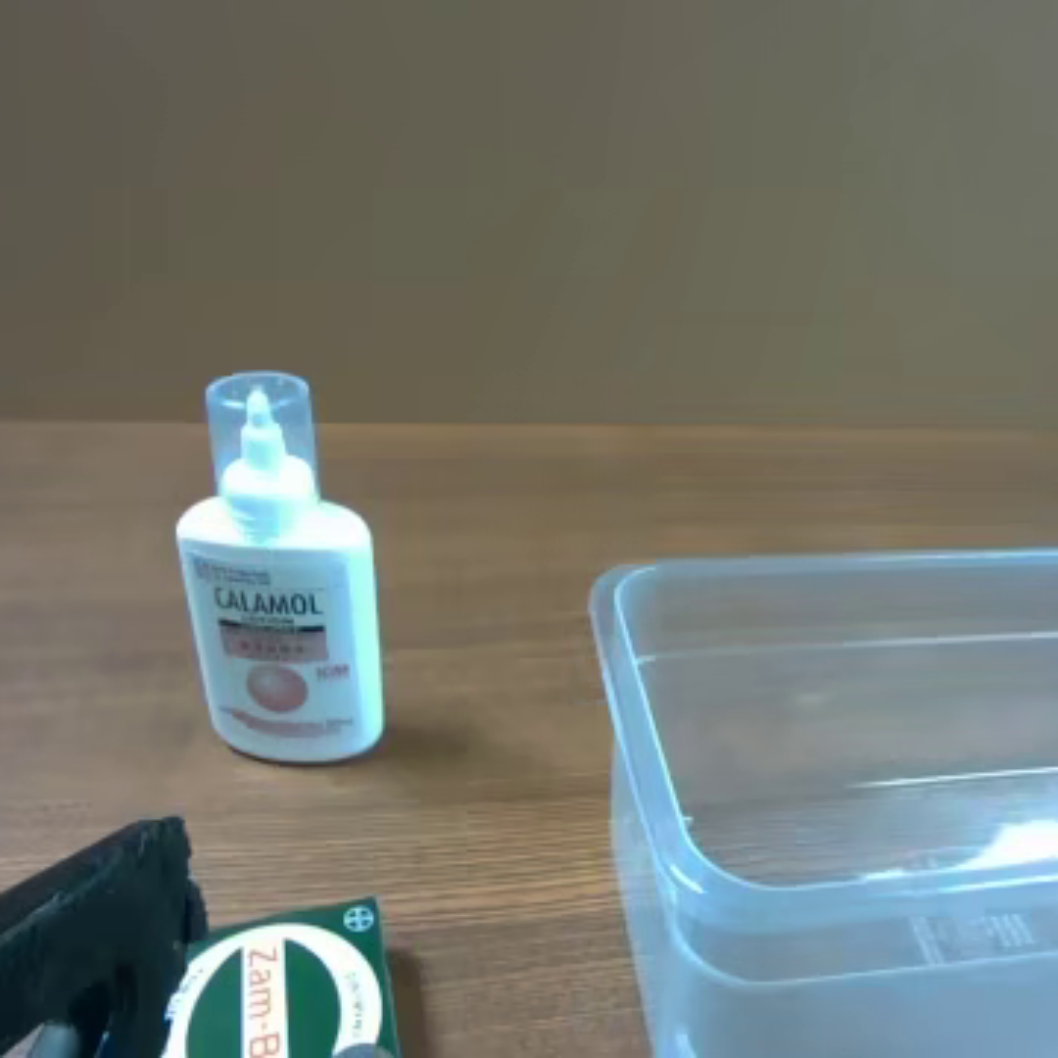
> If you stood in front of the camera looking at it, would the small Calamol bottle @ (274,545) be on your right?
yes
> Trimming one side off the image so that the small Calamol bottle @ (274,545) stays in, which side goes, the right or left?
right
> Relative to the container @ (912,721), is the camera's pointing error a rightward one?
no
> To drag the container @ (912,721) toward the centre of the photo, which way should it be pulled, left or right?
left
